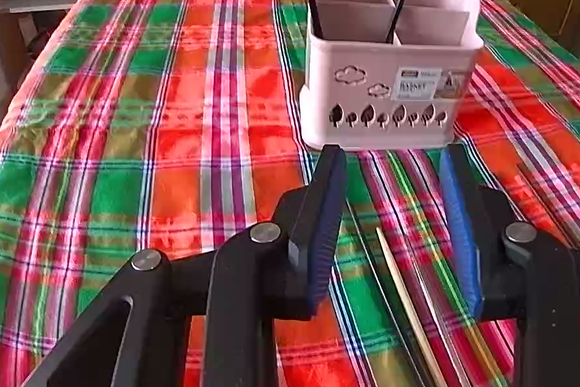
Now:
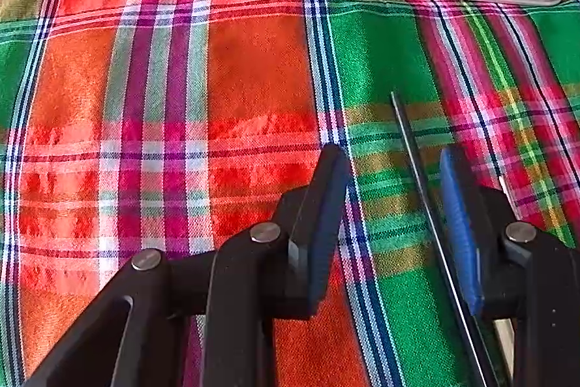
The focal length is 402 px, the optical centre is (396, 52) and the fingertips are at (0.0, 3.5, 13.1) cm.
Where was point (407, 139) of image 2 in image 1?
[355, 221]
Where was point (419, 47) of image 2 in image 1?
[362, 178]
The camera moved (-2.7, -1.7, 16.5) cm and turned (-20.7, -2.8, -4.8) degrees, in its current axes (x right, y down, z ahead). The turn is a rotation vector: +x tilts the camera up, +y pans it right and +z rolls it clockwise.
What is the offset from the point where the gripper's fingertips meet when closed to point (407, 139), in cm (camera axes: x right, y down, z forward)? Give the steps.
Match in image 1: (355, 221)
Lens distortion: too large to triangulate
Depth ≈ 14.9 cm
Right of the camera = (x − centre x) × depth ÷ focal length = (407 − 396) × 14.9 ÷ 402 = 0.4 cm
Down from the camera = (y − centre y) × depth ÷ focal length = (139 − 52) × 14.9 ÷ 402 = 3.2 cm
Offset = (right, down, depth) − fingertips = (0.4, 3.2, 14.9) − (0.0, 3.5, 13.1) = (0.4, -0.3, 1.8) cm
Between the fingers? no
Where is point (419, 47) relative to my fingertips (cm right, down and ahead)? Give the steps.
Match in image 1: (362, 178)
Lens distortion: too large to triangulate
Depth ≈ 17.8 cm
Right of the camera = (x − centre x) × depth ÷ focal length = (419 − 396) × 17.8 ÷ 402 = 1.0 cm
Down from the camera = (y − centre y) × depth ÷ focal length = (47 − 52) × 17.8 ÷ 402 = -0.2 cm
Offset = (right, down, depth) − fingertips = (1.0, -0.2, 17.8) − (0.0, 3.5, 13.1) = (1.0, -3.7, 4.7) cm
Between the fingers? no
